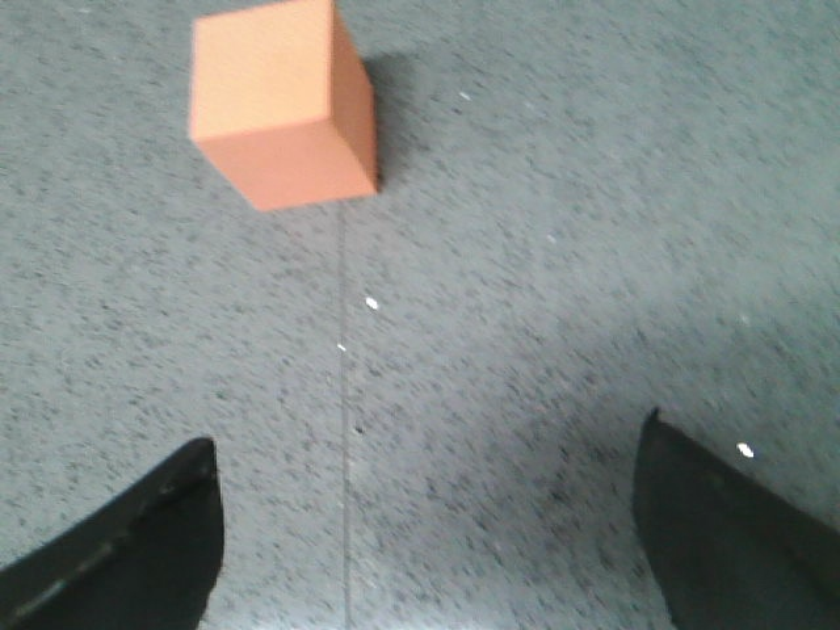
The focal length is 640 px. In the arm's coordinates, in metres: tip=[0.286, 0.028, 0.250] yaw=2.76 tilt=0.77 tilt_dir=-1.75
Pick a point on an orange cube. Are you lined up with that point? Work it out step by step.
Orange cube: at (281, 112)
Where the gripper would land, going straight down: (503, 523)
Gap right in the image: about -0.072 m
Gap up in the image: about 0.152 m
Image right, in the arm's axes = (cos(yaw), sin(yaw)) = (cos(2.76), sin(2.76)) = (-0.928, 0.372)
Image up, in the arm's axes = (-sin(yaw), cos(yaw)) = (-0.372, -0.928)
Move = gap right * image right + gap up * image up = -0.072 * (-0.928, 0.372) + 0.152 * (-0.372, -0.928) = (0.010, -0.168) m
New position = tip + move = (0.286, 0.028) + (0.010, -0.168) = (0.296, -0.140) m
Distance to move = sqrt(0.010^2 + (-0.168)^2) = 0.168 m
Lined up (within 0.02 m)? 0.168 >= 0.02, so no
